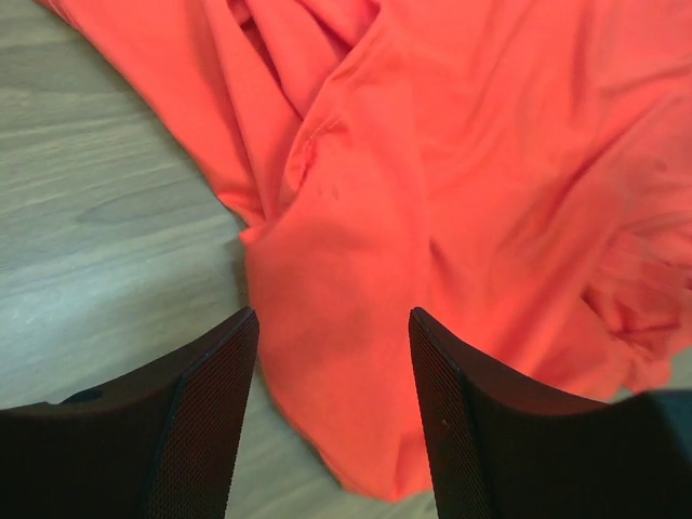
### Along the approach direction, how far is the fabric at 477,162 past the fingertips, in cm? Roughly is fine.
14 cm

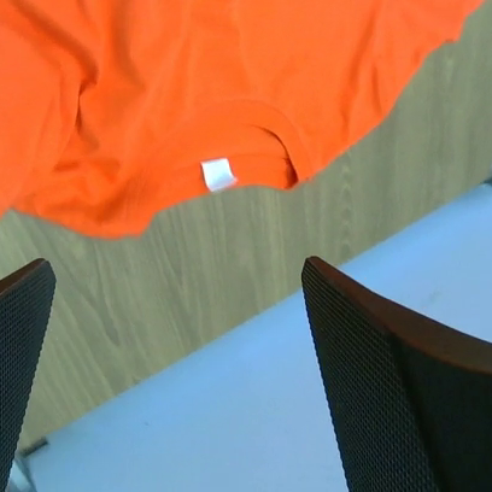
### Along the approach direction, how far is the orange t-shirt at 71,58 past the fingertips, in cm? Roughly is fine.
18 cm

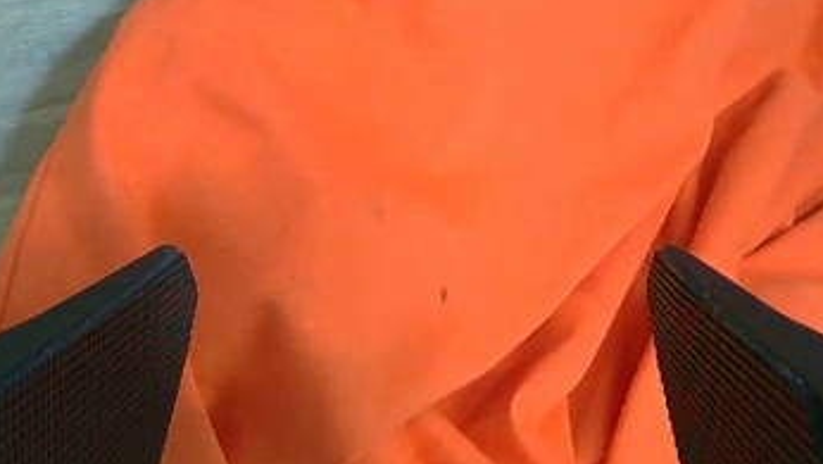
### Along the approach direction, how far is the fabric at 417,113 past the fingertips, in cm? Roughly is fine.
8 cm

